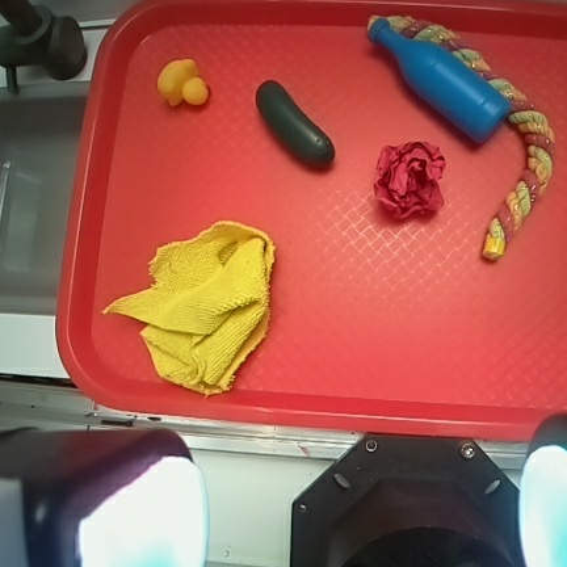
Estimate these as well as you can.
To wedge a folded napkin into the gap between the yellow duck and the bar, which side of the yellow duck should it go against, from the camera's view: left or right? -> right
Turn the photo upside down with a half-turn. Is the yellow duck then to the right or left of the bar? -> right
